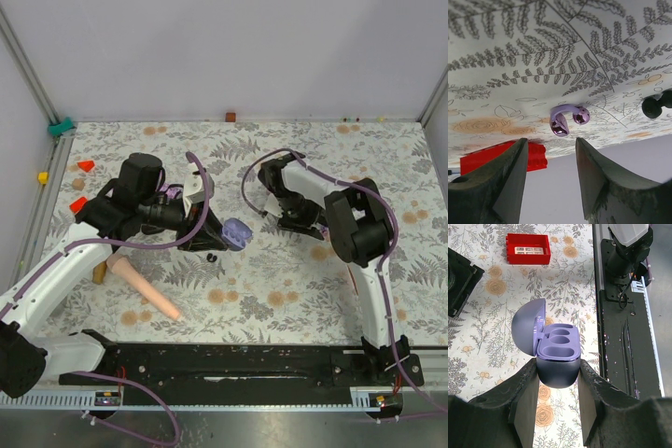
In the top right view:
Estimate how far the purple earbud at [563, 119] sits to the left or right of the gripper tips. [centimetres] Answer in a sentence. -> The left/right displacement of the purple earbud at [563, 119] relative to the tool tip is 0.9 cm right.
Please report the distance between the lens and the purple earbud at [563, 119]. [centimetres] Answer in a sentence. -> In camera coordinates, the purple earbud at [563, 119] has a depth of 15.2 cm.
